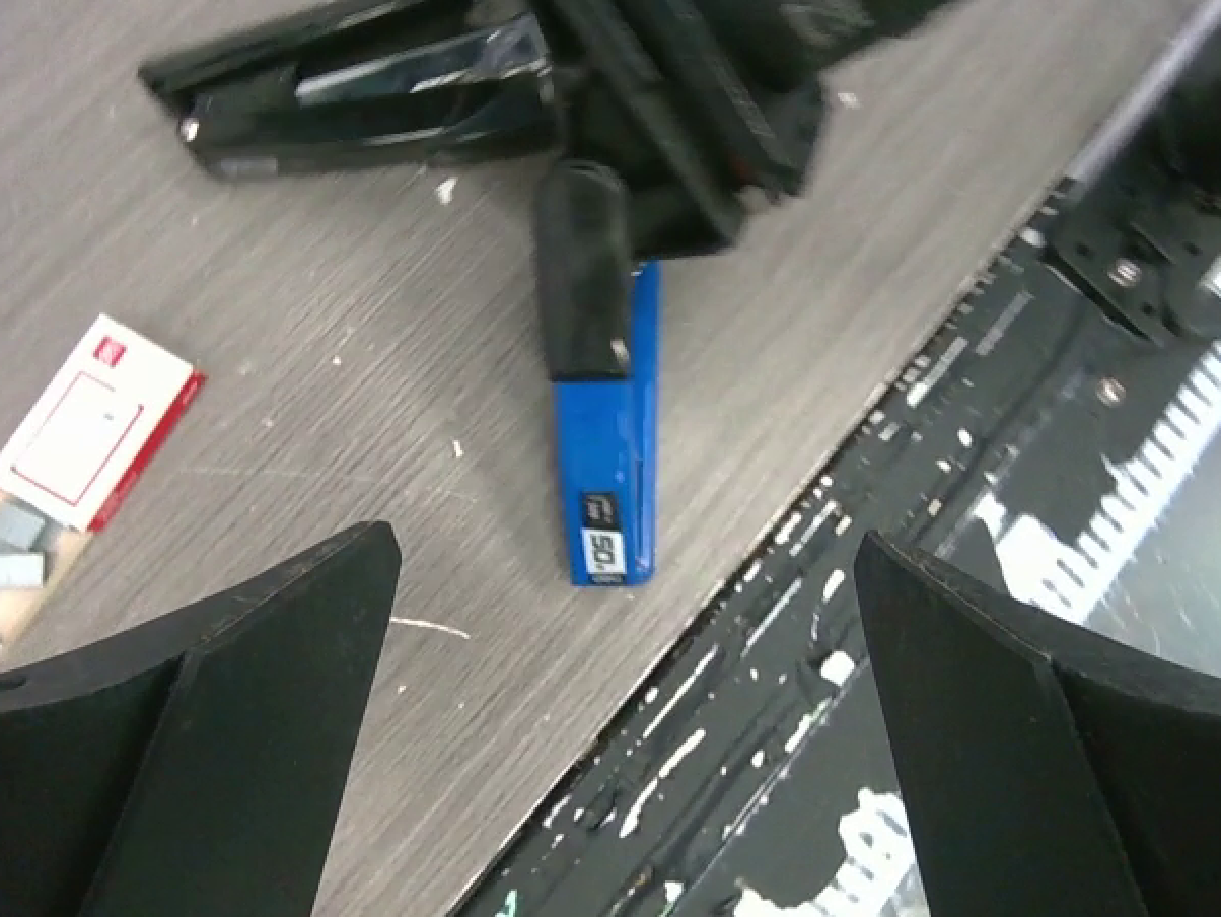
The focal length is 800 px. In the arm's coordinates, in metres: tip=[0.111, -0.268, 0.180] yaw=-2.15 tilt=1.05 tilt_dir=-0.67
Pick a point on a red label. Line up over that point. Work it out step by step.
Red label: at (110, 349)
Going straight down, the gripper lands at: (555, 564)
Gap right in the image ≈ -0.164 m
Gap up in the image ≈ 0.073 m
Image right, in the arm's axes = (cos(yaw), sin(yaw)) = (cos(-2.15), sin(-2.15)) = (-0.547, -0.837)
Image up, in the arm's axes = (-sin(yaw), cos(yaw)) = (0.837, -0.547)
Move = gap right × image right + gap up × image up = -0.164 × (-0.547, -0.837) + 0.073 × (0.837, -0.547) = (0.151, 0.097) m
New position = tip + move = (0.111, -0.268) + (0.151, 0.097) = (0.262, -0.171) m
Distance to move = √(0.151² + 0.097²) = 0.179 m
Lined up to begin with (within 0.02 m)? 0.179 ≥ 0.02, so no
